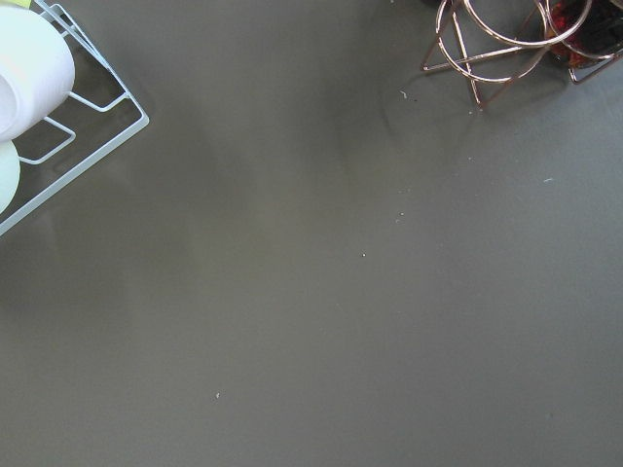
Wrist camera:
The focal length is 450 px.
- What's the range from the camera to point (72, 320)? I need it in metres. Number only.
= 0.390
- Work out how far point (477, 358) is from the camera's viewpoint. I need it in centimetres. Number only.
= 38.9
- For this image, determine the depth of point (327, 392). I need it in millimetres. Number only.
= 388
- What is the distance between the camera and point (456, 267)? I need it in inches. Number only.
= 15.5
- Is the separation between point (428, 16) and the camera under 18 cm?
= no
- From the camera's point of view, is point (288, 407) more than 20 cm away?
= yes
